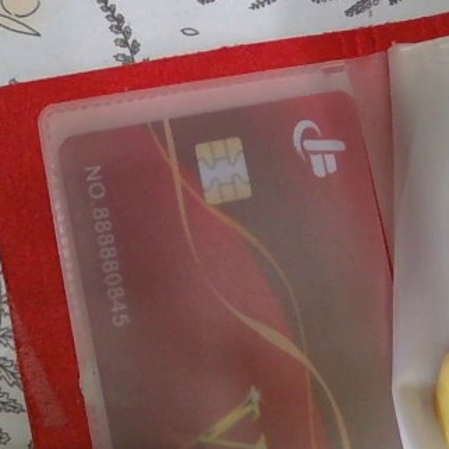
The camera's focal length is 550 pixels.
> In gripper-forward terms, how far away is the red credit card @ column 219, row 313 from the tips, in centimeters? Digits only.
0.9
